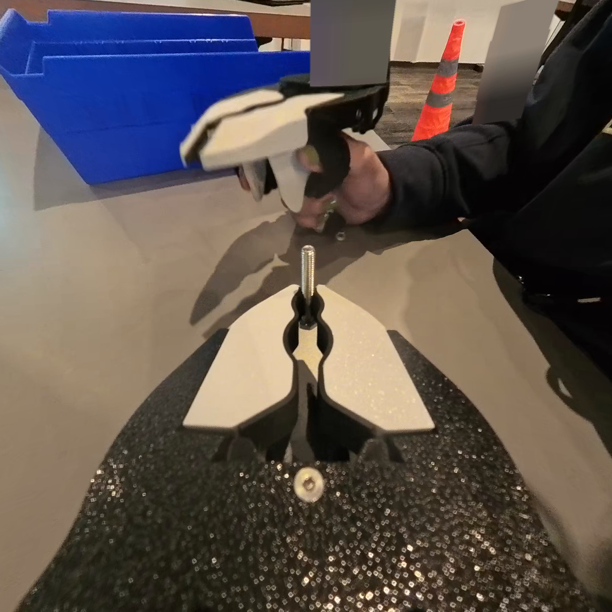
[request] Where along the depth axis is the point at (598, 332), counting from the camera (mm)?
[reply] 181 millimetres
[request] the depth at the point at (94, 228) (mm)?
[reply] 239 millimetres
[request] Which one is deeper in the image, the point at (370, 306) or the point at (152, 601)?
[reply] the point at (370, 306)
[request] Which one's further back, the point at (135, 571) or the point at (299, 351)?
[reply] the point at (299, 351)
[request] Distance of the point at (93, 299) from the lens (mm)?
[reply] 193 millimetres
